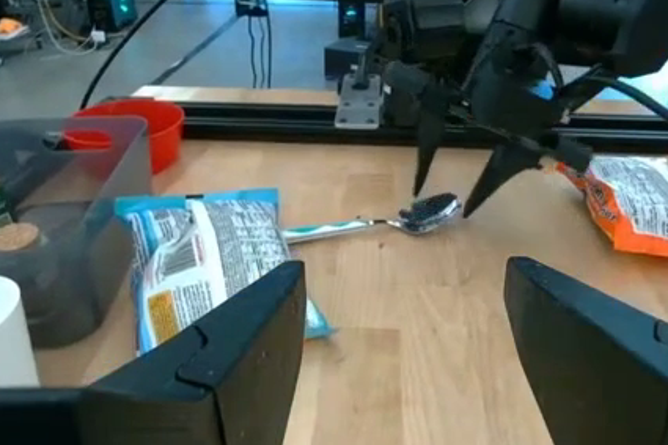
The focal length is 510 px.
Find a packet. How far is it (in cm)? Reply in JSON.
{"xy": [209, 242], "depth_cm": 33.6}
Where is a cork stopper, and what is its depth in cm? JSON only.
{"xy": [16, 236], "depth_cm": 31.7}
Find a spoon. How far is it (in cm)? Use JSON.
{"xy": [433, 211], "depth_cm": 43.1}
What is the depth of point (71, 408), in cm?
3.5
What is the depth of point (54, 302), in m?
0.300
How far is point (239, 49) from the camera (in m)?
3.934
